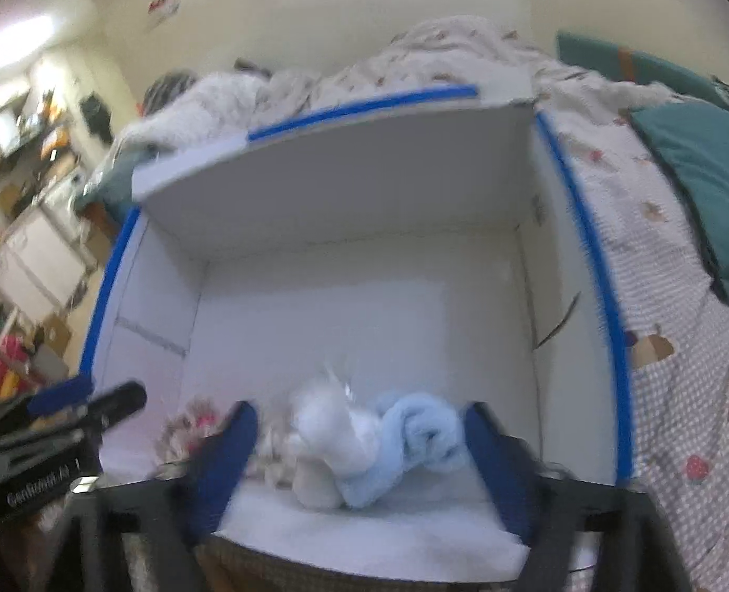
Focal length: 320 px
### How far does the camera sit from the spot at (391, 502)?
17.9 centimetres

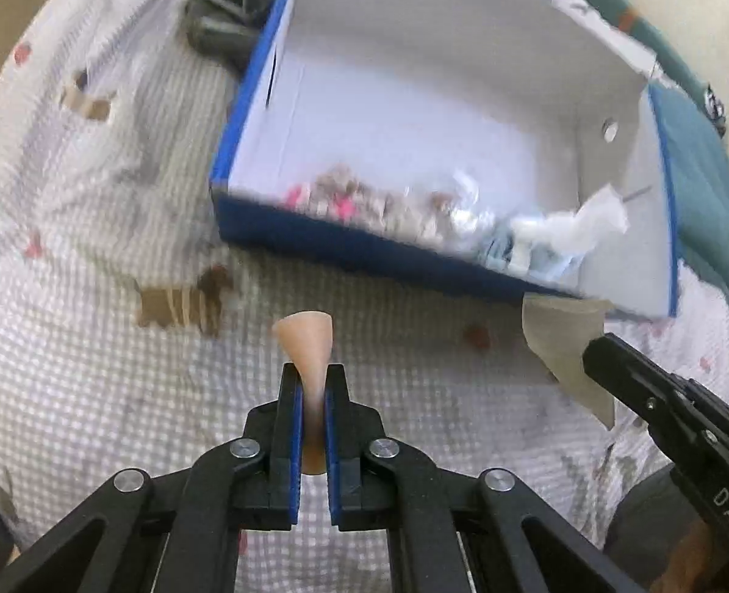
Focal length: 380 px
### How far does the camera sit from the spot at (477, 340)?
28.0 centimetres

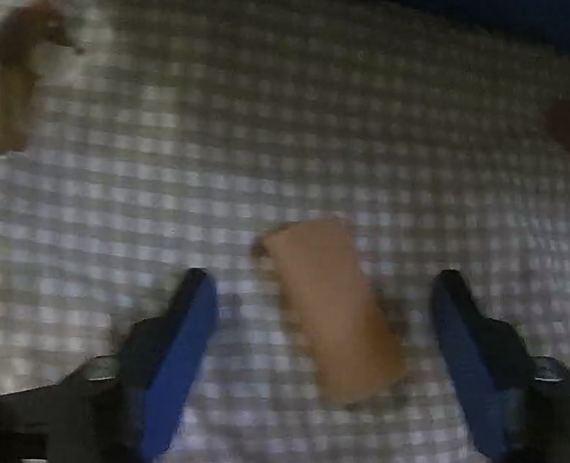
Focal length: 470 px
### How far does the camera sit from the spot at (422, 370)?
13.0 centimetres

